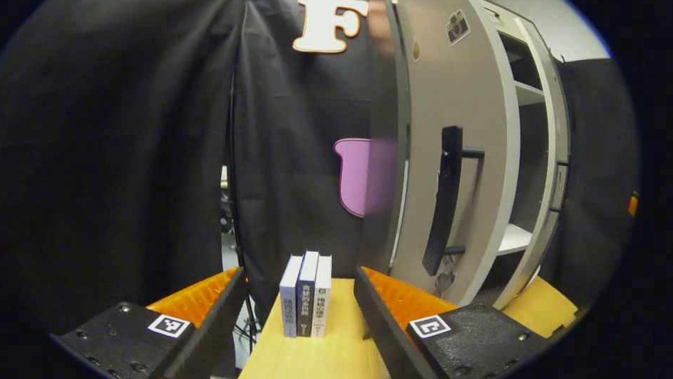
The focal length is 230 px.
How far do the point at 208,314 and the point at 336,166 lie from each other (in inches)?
25.59

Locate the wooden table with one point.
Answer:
(303,367)

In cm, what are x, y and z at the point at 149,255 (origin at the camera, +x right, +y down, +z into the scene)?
(-43.1, 19.2, 38.2)

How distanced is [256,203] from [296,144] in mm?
247

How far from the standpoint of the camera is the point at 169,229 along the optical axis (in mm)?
447

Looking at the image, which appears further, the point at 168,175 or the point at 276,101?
the point at 276,101

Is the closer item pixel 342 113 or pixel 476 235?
pixel 476 235

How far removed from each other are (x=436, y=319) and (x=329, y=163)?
0.652m

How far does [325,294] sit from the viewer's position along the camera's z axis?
46.0 cm

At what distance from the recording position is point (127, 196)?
31.0cm

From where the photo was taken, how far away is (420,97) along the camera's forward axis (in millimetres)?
308

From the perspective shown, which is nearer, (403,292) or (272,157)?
(403,292)

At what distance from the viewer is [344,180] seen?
71.7 centimetres

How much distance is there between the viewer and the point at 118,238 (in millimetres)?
295

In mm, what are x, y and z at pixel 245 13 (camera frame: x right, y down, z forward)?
(-291, -704, 520)

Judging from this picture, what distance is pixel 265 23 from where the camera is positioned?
55.8 cm

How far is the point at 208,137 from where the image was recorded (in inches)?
20.88

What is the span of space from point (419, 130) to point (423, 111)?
3.5 centimetres
